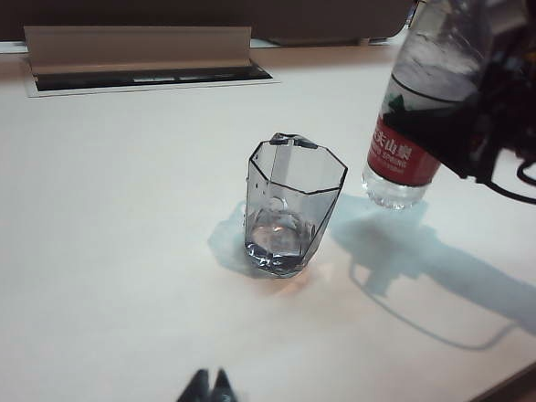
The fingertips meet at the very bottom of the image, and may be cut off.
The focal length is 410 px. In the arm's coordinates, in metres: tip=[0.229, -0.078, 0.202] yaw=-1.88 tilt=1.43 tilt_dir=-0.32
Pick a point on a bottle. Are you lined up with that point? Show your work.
Bottle: at (439, 66)
Where the gripper would land if lowered straight down: below the picture
Gap right in the picture ≈ 0.150 m
Gap up in the picture ≈ 0.275 m
Picture right, in the arm's axes = (cos(yaw), sin(yaw)) = (cos(-1.88), sin(-1.88)) = (-0.304, -0.953)
Picture up, in the arm's axes = (-sin(yaw), cos(yaw)) = (0.953, -0.304)
Move = gap right * picture right + gap up * picture up = 0.150 * (-0.304, -0.953) + 0.275 * (0.953, -0.304) = (0.216, -0.227) m
Target = tip + move = (0.229, -0.078) + (0.216, -0.227) = (0.445, -0.305) m
Distance to move = sqrt(0.216^2 + (-0.227)^2) = 0.313 m
Lined up (within 0.02 m)? 0.313 >= 0.02, so no
